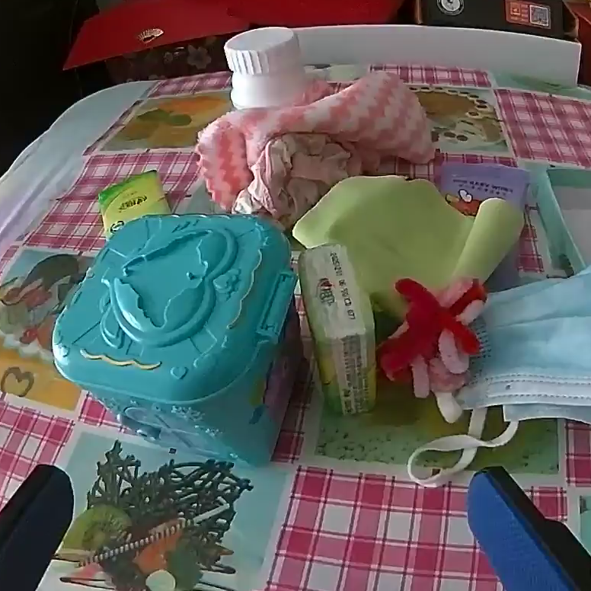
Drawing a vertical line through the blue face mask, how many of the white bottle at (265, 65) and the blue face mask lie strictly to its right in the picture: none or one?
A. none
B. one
A
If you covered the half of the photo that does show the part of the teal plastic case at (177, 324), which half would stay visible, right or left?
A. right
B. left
A
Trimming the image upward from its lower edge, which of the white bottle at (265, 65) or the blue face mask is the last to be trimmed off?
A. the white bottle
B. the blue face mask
A
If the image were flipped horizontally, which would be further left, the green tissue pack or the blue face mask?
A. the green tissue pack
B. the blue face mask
B
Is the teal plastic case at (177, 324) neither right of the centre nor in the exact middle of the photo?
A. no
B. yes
B
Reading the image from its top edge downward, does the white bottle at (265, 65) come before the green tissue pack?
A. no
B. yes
B
